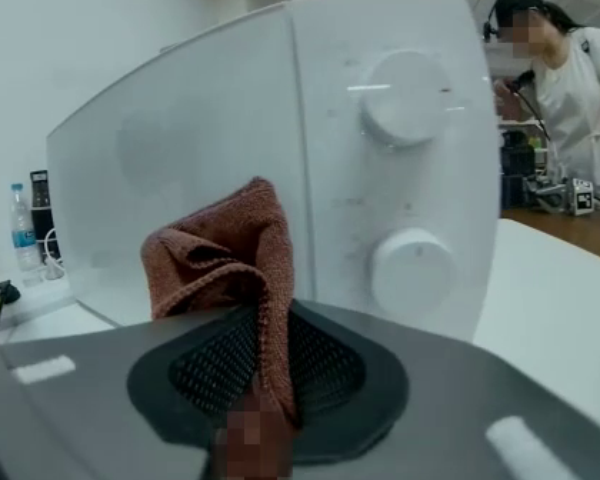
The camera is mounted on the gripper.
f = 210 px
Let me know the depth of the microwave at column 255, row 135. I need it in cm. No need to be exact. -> about 10 cm
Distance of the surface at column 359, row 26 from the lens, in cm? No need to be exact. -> about 7 cm
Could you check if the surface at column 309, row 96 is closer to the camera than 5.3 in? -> yes
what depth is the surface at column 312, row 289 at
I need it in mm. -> about 117 mm
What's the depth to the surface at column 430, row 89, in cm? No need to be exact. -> about 7 cm
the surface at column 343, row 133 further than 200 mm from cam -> no
